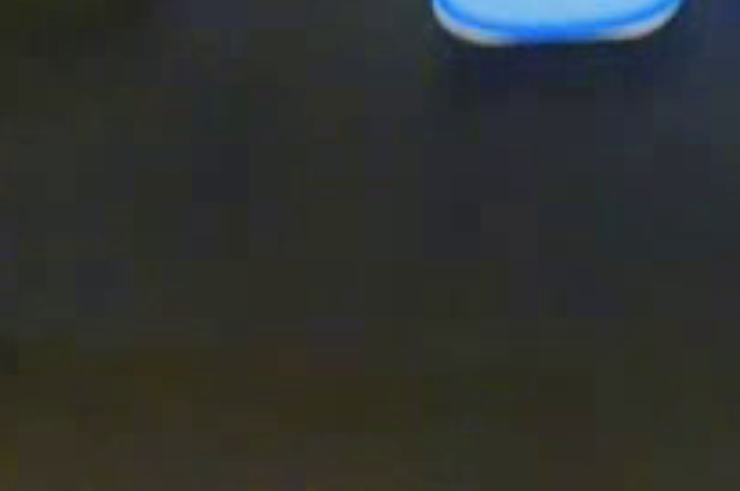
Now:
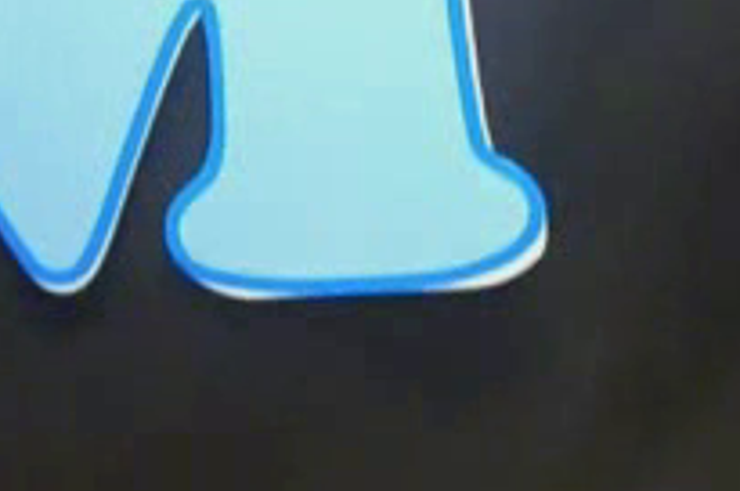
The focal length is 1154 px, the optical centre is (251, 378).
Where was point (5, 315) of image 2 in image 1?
[728, 40]
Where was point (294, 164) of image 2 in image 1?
out of view
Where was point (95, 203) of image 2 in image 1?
out of view
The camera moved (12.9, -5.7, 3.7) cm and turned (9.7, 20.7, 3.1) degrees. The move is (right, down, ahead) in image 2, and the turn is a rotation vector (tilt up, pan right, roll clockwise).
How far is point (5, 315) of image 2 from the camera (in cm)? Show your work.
In image 1: (728, 40)
Lens distortion: too large to triangulate
Depth ≈ 47.6 cm
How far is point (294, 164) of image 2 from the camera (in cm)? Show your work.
In image 1: out of view, so can't triangulate
Depth ≈ 43.9 cm
